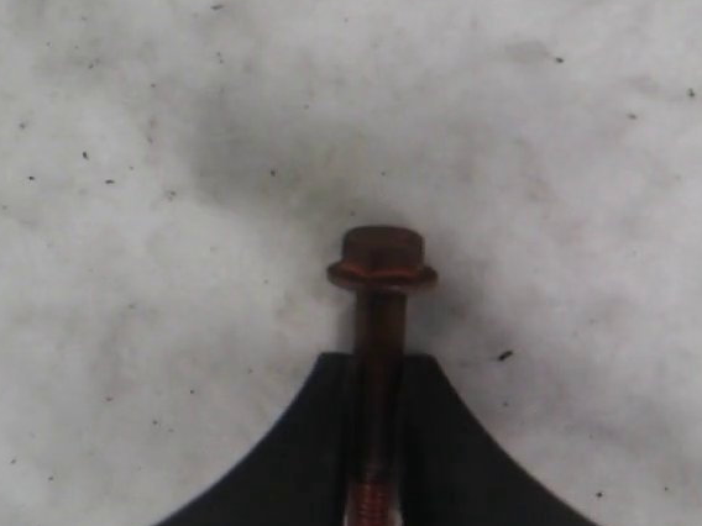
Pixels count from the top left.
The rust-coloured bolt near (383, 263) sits 10.7 cm from the camera.
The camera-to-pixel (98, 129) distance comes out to 13.4 cm.
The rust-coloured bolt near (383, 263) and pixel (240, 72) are 5.1 cm apart.
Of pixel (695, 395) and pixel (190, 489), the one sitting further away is pixel (190, 489).
